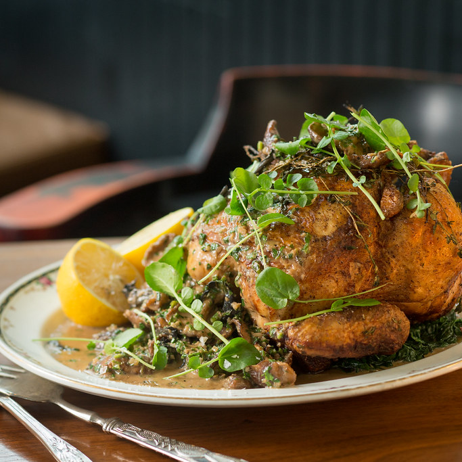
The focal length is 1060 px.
**Along the viewing direction, how far away is the lemon wedge near (x=95, y=283) (centimetres)?**
63.5 cm

**What's the length of the vector from the surface at (x=375, y=247) to the lemon wedge near (x=95, y=283) (centimetres)?**
18.2 cm

**Next, the distance between the surface at (x=366, y=244) and the surface at (x=299, y=281). In centimetres, please.**
3.9 cm

**how far away is the surface at (x=299, y=281) from the camera in this shot
In centimetres, please.**
53.7 cm

**Tell me the distance from the viewpoint to the surface at (x=365, y=306). In centimetres, please.**
54.1 cm

**The surface at (x=375, y=247) — depth (centimetres)?**
54.8 cm

